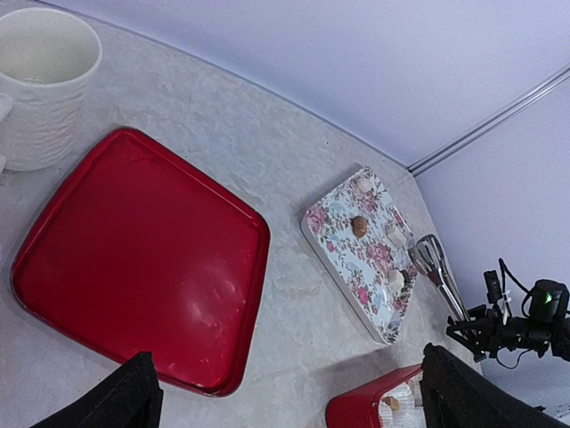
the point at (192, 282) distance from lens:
24.7 centimetres.
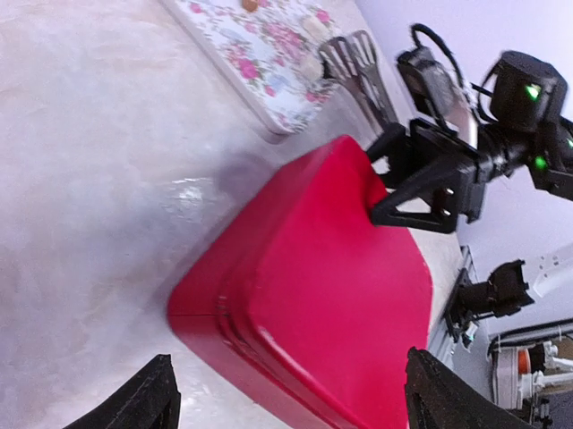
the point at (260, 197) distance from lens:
22.0 centimetres.
